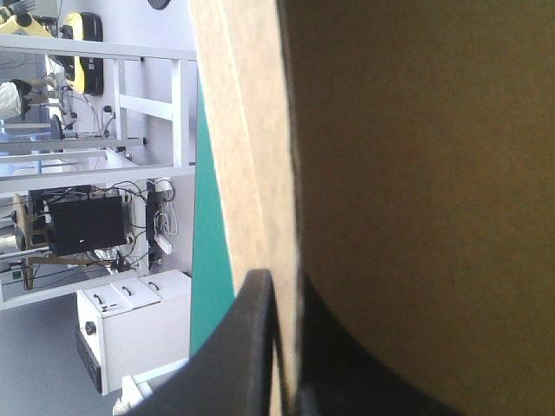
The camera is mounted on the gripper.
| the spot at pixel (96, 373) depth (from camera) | 1.86 m |
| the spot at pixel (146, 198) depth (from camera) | 2.49 m |
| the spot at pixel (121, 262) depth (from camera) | 2.70 m |
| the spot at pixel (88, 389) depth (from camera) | 2.28 m |
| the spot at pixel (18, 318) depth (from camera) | 2.69 m |
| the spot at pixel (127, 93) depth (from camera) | 2.85 m |
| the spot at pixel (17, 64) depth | 3.71 m |
